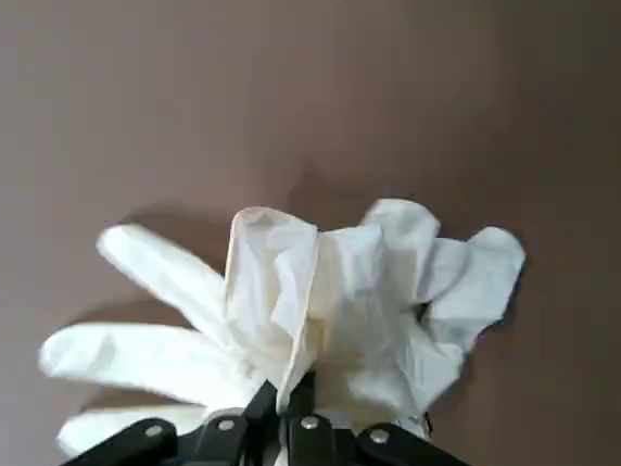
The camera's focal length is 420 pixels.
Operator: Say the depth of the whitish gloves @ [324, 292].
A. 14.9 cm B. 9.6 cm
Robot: A. 14.9 cm
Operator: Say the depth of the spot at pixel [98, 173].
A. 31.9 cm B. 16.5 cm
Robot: B. 16.5 cm
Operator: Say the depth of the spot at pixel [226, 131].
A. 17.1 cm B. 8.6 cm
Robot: A. 17.1 cm
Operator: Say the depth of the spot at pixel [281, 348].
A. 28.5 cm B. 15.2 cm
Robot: B. 15.2 cm
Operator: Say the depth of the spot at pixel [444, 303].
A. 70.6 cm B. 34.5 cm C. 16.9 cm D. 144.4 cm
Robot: C. 16.9 cm
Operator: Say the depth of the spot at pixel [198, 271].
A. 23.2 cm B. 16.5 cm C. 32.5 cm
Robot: B. 16.5 cm
